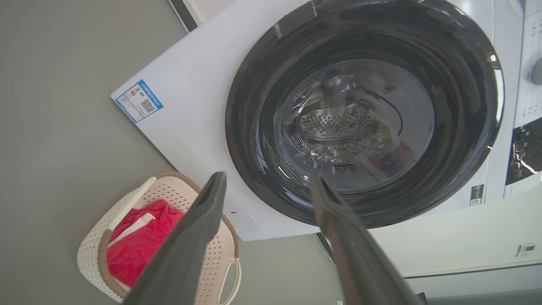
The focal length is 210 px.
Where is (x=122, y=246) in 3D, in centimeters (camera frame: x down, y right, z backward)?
(17.6, -25.8, -34.5)

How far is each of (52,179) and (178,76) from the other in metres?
0.287

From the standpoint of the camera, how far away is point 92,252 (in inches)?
10.31

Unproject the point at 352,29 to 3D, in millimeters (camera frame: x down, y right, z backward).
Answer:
(-165, 117, -285)

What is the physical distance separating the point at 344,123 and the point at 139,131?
1.597 feet

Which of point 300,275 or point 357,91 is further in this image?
point 300,275

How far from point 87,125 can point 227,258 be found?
42.1 centimetres

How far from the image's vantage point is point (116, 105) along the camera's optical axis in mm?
478

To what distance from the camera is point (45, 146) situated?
344mm

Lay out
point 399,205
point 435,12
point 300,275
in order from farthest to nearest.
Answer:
point 300,275, point 399,205, point 435,12

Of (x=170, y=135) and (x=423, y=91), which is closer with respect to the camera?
(x=423, y=91)

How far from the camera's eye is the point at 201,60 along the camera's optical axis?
14.50 inches

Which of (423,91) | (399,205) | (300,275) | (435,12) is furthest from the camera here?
(300,275)

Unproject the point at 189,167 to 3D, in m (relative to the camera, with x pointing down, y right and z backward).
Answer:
(0.056, -0.208, -0.524)

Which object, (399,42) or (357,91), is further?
(357,91)

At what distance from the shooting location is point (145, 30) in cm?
62.2

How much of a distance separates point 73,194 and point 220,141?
28.7 centimetres

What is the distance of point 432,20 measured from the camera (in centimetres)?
25.5

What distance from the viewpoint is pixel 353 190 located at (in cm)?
45.5

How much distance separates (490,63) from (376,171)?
24.8cm

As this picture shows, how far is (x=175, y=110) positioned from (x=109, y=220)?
0.780ft

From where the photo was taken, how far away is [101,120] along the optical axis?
441 millimetres

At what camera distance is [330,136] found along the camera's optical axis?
42.3cm
